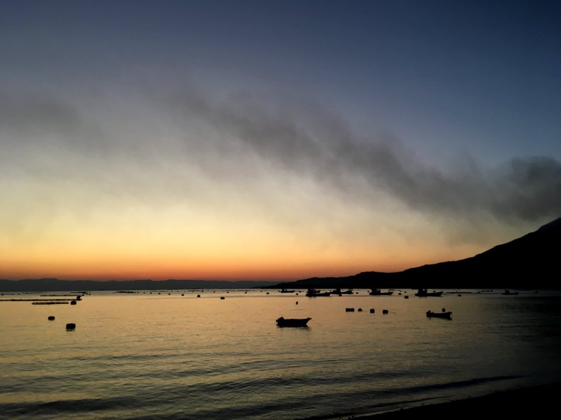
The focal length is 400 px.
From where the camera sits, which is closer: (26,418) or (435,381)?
(26,418)

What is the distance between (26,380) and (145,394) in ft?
38.6

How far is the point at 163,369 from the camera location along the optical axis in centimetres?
3516

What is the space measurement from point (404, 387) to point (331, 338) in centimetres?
2740

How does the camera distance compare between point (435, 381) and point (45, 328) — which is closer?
point (435, 381)

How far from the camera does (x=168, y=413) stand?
23203 millimetres

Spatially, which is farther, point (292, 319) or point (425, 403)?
point (292, 319)

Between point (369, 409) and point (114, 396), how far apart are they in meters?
16.7

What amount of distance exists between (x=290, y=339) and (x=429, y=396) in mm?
30219

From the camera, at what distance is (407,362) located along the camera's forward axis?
36656 millimetres

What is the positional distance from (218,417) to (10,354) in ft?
111

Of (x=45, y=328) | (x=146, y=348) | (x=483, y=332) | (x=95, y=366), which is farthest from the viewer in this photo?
(x=45, y=328)

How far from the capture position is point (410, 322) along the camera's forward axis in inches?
2975

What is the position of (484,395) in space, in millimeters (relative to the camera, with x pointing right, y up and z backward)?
(12397, -11262, -24094)

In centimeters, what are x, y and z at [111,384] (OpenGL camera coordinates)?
(-1267, -1311, -2973)

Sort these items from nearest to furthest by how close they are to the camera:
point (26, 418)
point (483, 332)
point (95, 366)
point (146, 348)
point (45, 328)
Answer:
point (26, 418)
point (95, 366)
point (146, 348)
point (483, 332)
point (45, 328)

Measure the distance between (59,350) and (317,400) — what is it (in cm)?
3557

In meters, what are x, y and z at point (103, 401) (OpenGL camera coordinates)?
(-11.44, -12.42, -25.69)

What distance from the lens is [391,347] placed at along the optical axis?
45.7 m

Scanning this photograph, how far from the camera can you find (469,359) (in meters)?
38.3

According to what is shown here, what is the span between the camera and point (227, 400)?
2566 centimetres

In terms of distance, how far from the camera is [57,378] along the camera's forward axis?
31.8 meters

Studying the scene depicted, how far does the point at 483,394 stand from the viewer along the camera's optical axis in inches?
1000
